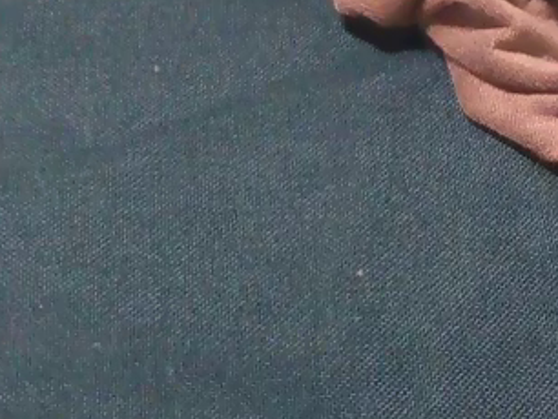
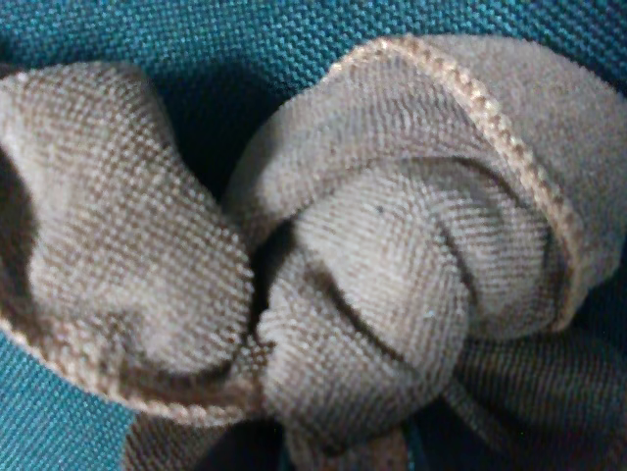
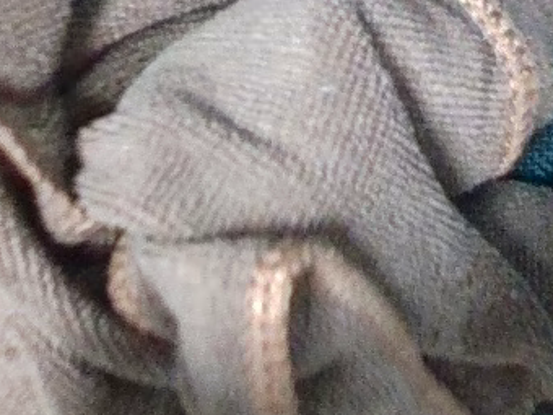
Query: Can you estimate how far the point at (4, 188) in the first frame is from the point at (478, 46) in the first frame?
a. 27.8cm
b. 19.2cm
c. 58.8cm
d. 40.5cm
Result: b
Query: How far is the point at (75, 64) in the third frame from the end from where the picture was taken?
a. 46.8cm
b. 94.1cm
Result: a
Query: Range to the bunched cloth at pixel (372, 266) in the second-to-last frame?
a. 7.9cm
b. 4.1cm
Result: a
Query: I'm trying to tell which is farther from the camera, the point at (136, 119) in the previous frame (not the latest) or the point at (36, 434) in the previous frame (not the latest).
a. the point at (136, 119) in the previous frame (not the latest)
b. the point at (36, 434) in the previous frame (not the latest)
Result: b
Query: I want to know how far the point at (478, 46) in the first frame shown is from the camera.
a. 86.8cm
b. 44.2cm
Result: b
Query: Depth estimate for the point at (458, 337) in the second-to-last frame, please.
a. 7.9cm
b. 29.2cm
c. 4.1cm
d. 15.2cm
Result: a
